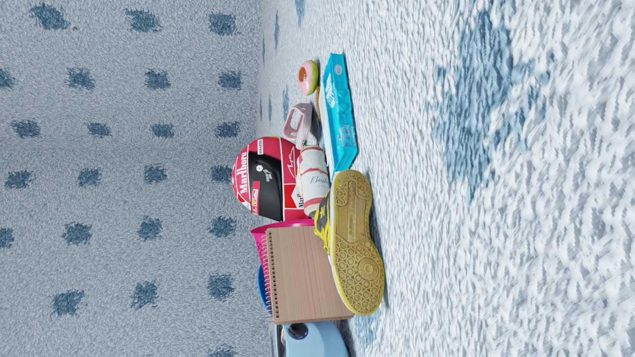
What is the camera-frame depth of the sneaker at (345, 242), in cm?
77.1
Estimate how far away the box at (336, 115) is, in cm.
94.5
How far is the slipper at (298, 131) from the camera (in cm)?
122.6
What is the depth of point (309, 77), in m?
1.163
